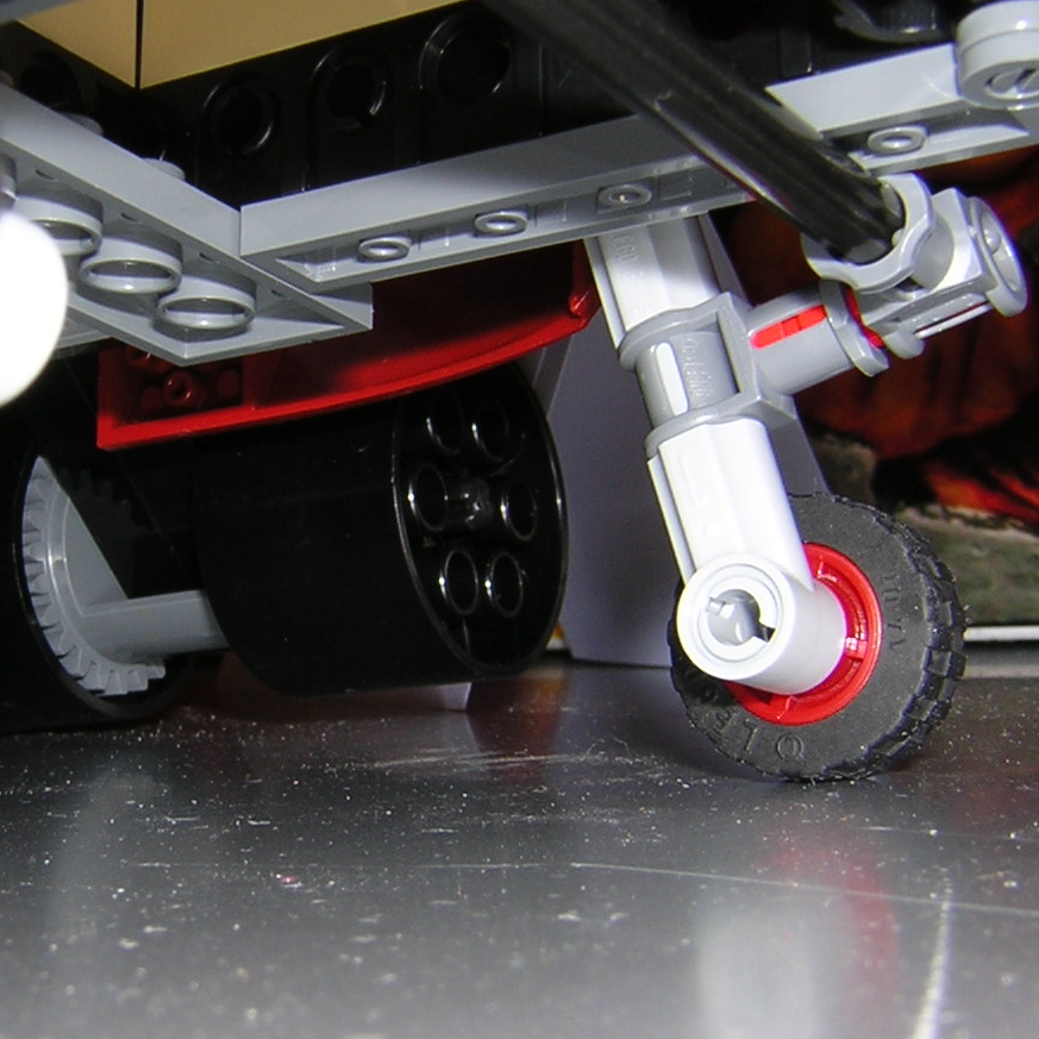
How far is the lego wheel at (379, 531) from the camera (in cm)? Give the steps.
Endpoints: (202, 586), (563, 494)
True size ≈ 3.3 cm
Size in pixels = √((563 - 202)² + (586 - 494)²) = 373 px
Focal length ≈ 2200 px
Distance from the camera = focal length × true size / size in pixels = 2200 × 3.3 / 373 = 19.5 cm
